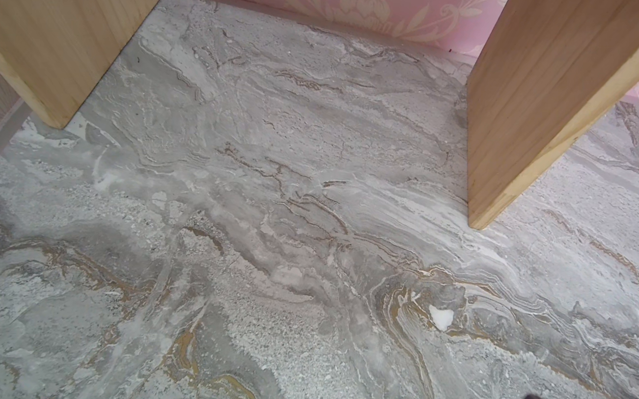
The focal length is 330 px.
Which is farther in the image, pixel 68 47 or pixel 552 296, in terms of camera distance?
pixel 68 47

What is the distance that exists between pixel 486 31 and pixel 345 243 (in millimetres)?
343

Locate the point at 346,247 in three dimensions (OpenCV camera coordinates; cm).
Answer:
(2.5, 3.9, 28.4)

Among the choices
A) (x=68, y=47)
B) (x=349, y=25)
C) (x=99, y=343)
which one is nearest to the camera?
(x=99, y=343)

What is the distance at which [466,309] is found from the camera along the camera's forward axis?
0.261 m

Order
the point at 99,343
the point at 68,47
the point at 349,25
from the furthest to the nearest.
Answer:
1. the point at 349,25
2. the point at 68,47
3. the point at 99,343

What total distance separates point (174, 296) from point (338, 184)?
16.1cm

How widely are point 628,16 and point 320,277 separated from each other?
0.794ft

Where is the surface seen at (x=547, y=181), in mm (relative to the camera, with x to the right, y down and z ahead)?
(249, -18, 336)

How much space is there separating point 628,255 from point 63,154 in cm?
53.5

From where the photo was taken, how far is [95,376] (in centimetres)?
22.8

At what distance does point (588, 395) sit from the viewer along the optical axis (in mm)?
230

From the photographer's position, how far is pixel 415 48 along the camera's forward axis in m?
0.430

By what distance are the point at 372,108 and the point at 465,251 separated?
0.176 meters

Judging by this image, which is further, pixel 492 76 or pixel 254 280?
pixel 492 76

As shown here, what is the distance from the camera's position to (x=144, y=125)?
334 millimetres

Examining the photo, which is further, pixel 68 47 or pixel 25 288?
pixel 68 47

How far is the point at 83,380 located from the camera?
0.227m

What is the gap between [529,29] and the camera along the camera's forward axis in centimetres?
26.2

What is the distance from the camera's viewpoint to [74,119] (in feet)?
1.090

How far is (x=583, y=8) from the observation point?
0.195 meters

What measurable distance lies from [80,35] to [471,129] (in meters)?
0.376

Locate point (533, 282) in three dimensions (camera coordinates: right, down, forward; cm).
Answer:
(19.6, 7.1, 27.6)
